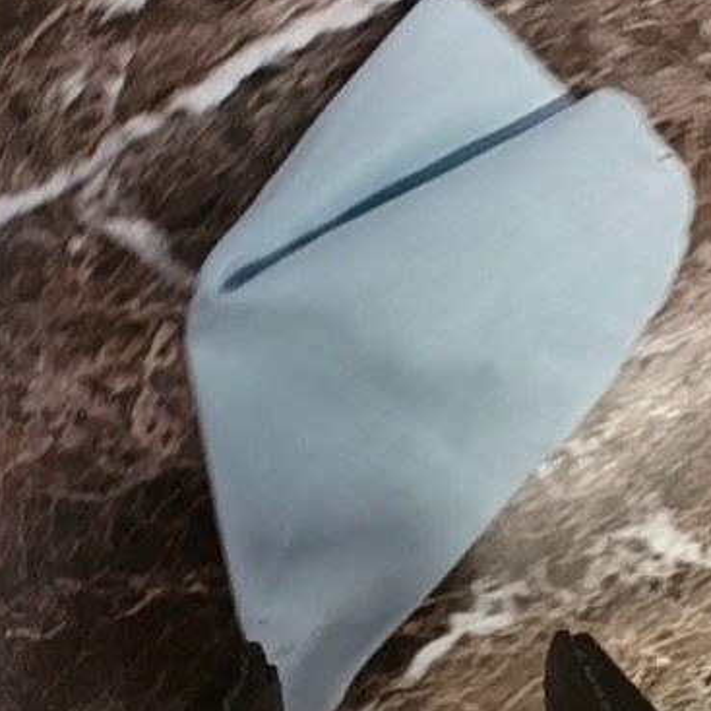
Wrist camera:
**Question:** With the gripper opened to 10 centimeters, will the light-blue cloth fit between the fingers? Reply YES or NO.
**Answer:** YES.

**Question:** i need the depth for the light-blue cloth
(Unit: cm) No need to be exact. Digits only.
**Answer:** 11

